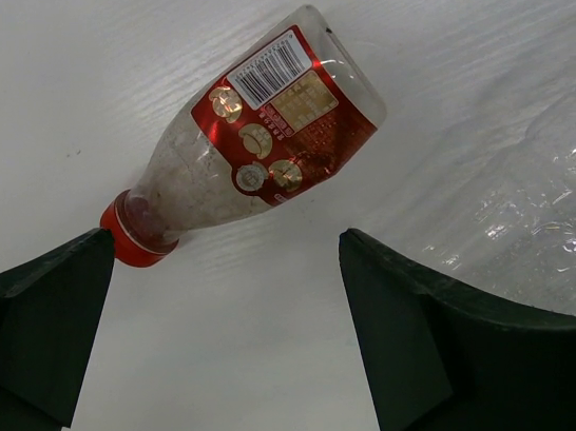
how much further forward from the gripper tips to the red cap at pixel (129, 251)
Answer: 2.3 centimetres
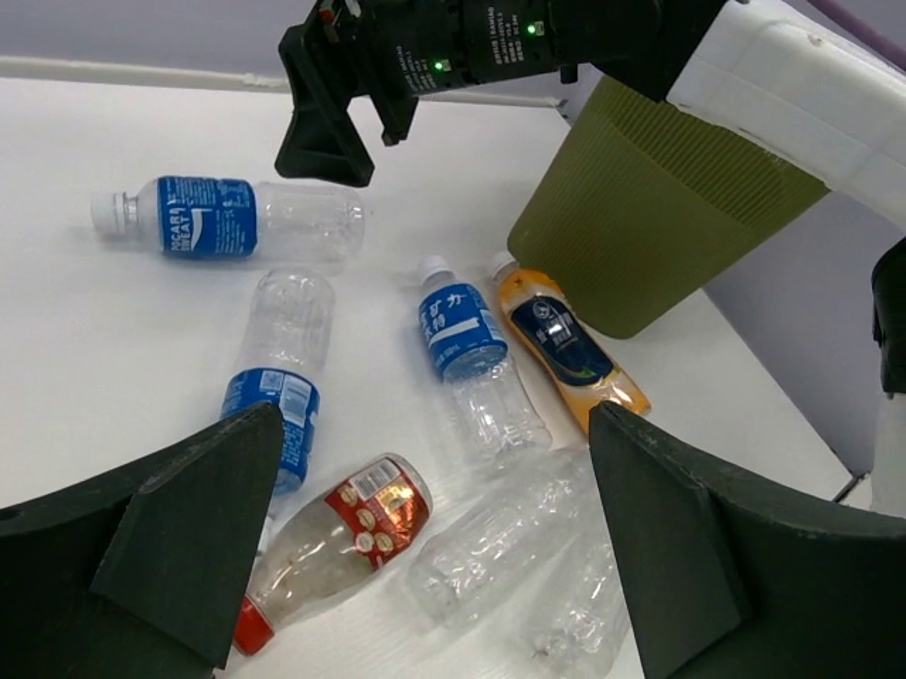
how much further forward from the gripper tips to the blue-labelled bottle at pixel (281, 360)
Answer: 15.2 centimetres
